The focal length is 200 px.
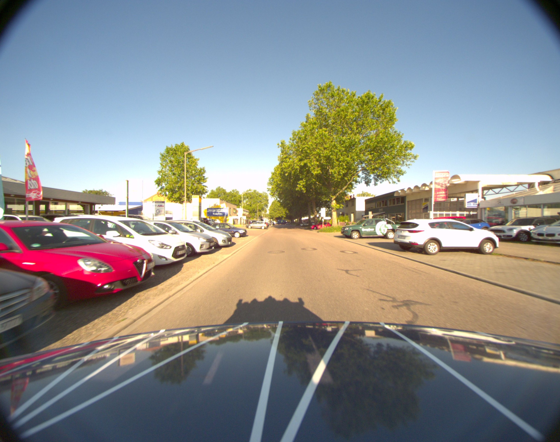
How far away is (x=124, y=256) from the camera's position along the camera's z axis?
4.36 meters

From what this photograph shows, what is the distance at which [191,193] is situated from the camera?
110 ft

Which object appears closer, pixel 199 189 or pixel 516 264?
pixel 516 264

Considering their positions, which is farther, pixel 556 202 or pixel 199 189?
pixel 199 189

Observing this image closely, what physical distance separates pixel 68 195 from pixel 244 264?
17.8 metres

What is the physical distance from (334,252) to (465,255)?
21.1 feet

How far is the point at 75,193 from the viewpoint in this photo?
16187 millimetres

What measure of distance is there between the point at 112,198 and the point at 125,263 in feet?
68.9

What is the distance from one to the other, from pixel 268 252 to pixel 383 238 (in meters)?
13.3

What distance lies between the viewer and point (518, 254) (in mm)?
9555

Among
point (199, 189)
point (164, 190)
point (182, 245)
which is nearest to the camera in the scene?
point (182, 245)

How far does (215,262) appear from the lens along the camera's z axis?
803cm

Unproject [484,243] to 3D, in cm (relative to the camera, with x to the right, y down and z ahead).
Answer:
(933, 93, 903)

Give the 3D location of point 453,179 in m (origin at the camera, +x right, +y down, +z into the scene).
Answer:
(18.02, -4.61, 20.55)

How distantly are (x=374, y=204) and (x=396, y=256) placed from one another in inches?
1408

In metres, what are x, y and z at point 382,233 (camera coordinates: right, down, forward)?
(8.72, 0.90, 16.96)

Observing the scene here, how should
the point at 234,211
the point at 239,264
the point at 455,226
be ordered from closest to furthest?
the point at 239,264, the point at 455,226, the point at 234,211

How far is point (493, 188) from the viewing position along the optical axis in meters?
22.2

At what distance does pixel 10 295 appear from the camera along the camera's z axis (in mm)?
2365

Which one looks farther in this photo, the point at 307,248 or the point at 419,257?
the point at 307,248

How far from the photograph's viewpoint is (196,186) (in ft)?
110

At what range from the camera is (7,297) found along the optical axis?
89.9 inches

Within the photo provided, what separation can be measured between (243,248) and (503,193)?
2976cm
